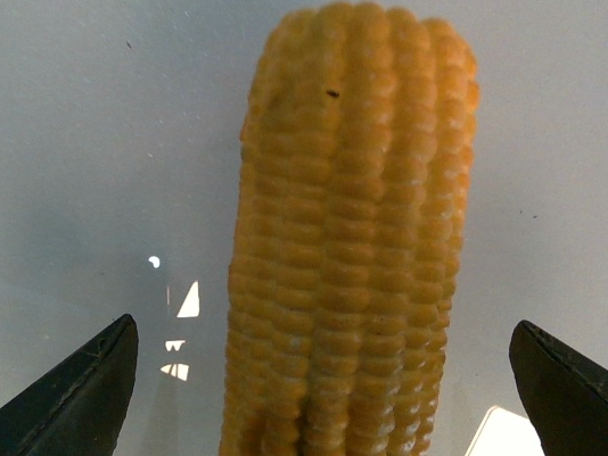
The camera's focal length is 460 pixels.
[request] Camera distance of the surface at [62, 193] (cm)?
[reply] 11.6
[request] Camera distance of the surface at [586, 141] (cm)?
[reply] 13.3
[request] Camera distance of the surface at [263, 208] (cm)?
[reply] 8.4
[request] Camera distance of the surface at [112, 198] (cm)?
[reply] 11.7
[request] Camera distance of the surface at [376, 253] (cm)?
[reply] 7.9
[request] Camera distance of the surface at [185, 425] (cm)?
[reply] 12.6
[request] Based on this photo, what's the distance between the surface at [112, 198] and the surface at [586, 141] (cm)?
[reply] 13.4
